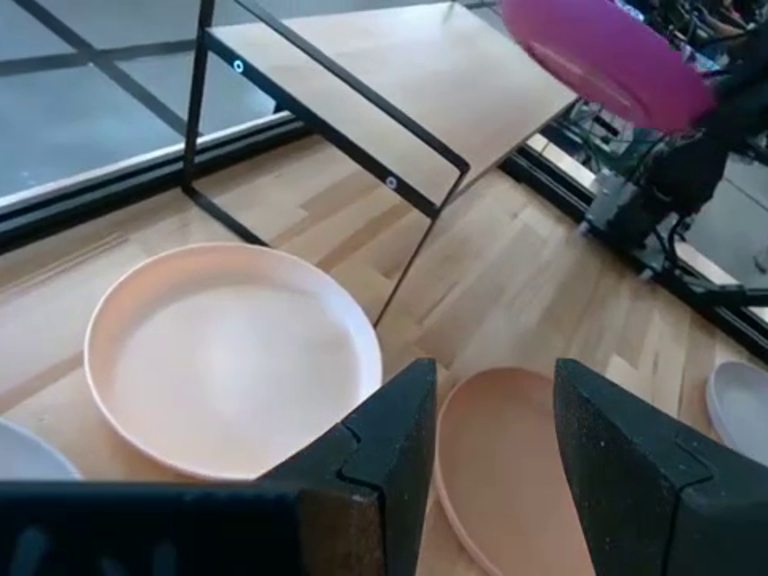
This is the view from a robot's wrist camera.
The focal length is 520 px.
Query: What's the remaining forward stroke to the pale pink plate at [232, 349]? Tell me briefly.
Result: 23.1 centimetres along the approach axis.
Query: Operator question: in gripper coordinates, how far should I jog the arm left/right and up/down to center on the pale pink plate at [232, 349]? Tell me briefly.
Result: You'd move 16.7 centimetres left and 10.6 centimetres down.
